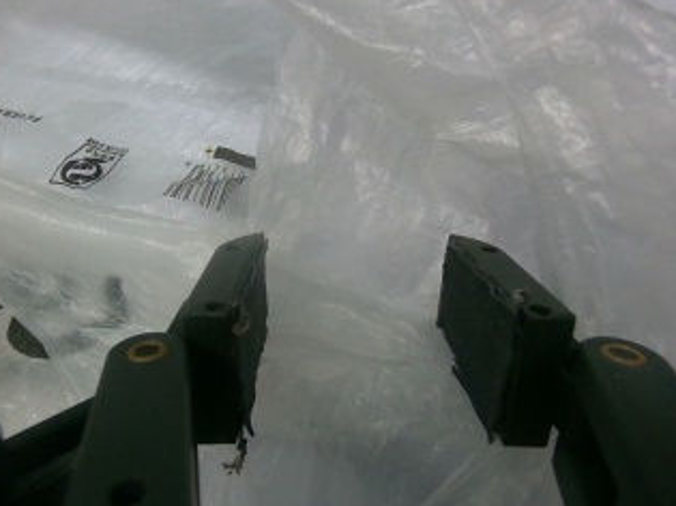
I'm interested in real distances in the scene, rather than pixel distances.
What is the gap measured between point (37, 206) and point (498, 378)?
12.9 cm

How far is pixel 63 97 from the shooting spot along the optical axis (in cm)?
18.8

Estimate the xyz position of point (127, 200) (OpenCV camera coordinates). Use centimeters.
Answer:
(-6.4, -1.6, 13.7)

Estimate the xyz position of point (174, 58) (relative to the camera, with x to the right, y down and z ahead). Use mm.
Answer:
(-76, -90, 211)

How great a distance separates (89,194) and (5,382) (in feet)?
0.207

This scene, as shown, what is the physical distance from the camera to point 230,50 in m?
0.210

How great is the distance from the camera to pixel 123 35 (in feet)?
0.701

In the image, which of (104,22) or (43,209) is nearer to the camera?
(43,209)

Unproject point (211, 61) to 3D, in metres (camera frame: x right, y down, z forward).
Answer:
(-0.058, -0.088, 0.210)

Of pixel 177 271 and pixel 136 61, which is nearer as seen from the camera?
pixel 177 271

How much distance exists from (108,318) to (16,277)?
0.032 metres

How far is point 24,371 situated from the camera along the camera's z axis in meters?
0.097

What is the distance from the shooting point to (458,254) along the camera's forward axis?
9.5 cm

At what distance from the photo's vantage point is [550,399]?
7.5 centimetres

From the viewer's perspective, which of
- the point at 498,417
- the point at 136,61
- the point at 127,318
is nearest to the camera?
the point at 498,417

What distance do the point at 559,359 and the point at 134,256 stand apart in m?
0.099

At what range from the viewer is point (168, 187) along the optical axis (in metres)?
0.144

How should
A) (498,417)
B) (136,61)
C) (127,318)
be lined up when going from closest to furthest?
(498,417)
(127,318)
(136,61)

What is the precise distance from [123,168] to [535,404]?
13.6 centimetres

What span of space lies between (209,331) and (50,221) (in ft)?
0.280

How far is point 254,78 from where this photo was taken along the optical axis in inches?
8.12

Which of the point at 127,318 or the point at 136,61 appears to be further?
the point at 136,61

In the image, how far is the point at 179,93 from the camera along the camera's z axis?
0.653ft
